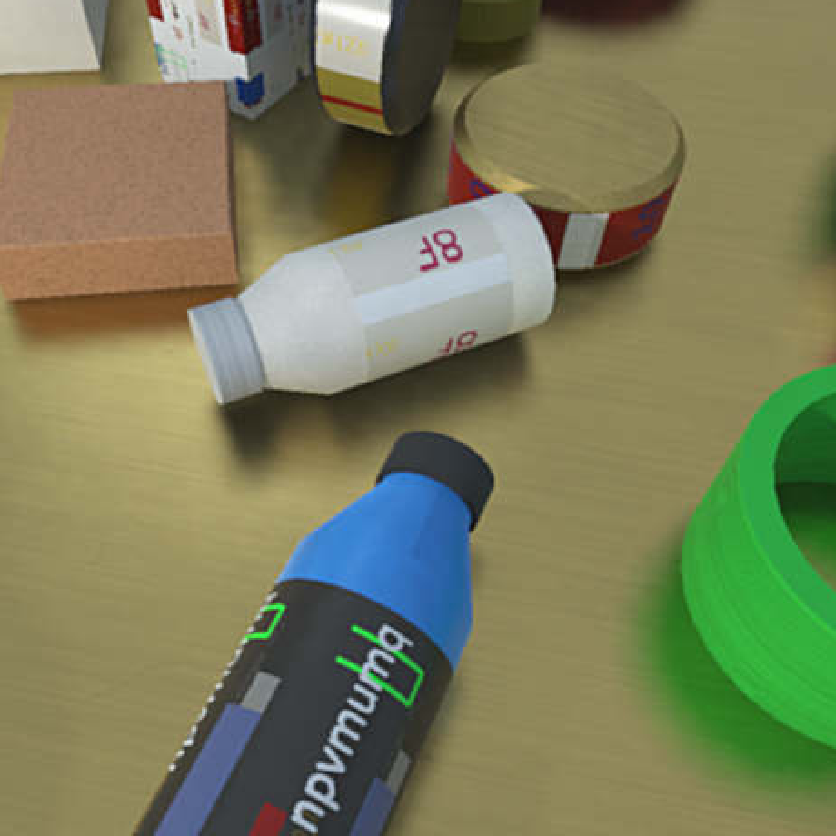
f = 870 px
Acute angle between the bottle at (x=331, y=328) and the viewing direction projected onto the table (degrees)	60 degrees
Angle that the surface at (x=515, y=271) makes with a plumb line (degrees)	41 degrees
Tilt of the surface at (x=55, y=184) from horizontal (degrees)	0 degrees
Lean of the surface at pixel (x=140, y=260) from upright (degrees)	0 degrees
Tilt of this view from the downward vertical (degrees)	36 degrees
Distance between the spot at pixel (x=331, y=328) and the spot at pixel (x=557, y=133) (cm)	12 cm
